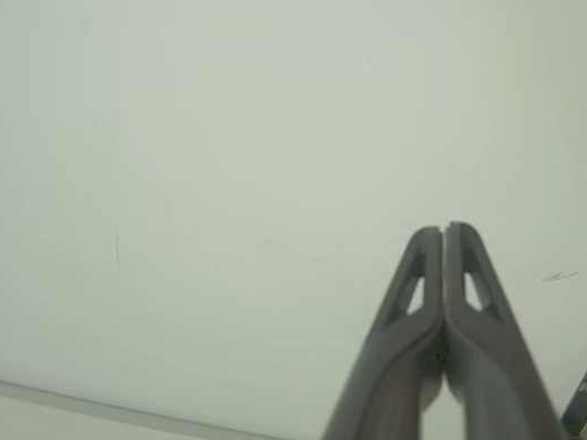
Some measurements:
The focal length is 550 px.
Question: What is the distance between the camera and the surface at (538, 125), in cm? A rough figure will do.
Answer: 76 cm.

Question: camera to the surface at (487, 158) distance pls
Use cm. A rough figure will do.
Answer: 80 cm.

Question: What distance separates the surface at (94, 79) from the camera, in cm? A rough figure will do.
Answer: 85 cm.

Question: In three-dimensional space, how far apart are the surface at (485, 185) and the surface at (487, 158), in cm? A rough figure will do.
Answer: 4 cm.

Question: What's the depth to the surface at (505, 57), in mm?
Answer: 730 mm.

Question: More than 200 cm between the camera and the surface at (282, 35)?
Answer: No.

